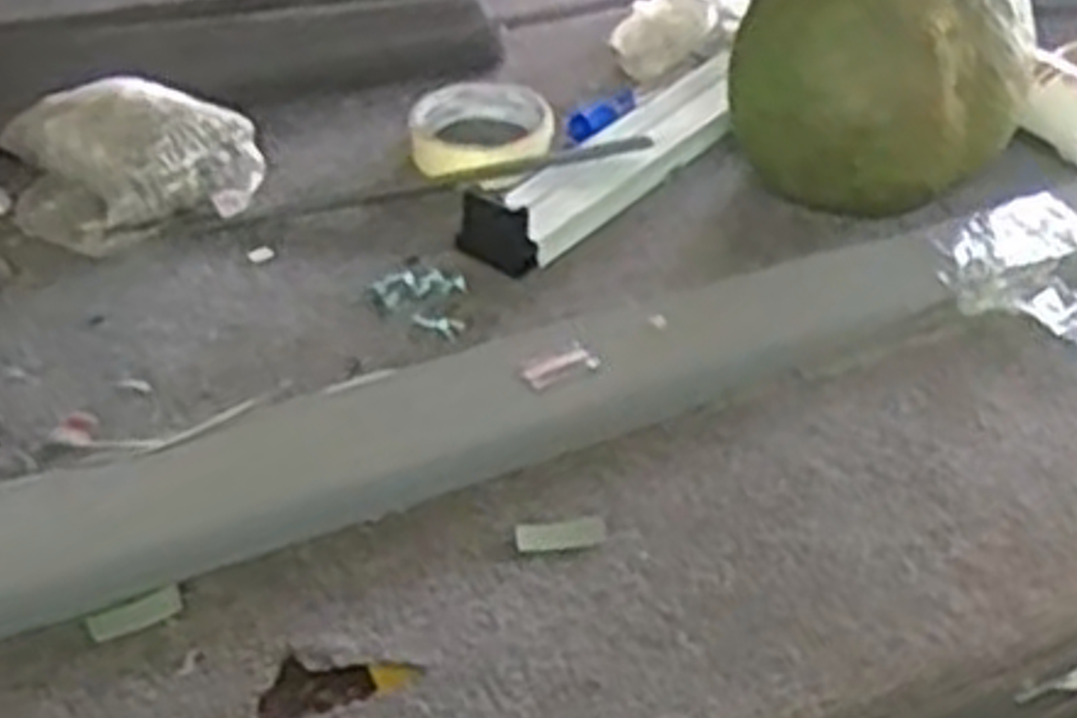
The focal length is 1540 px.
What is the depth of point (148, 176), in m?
0.841
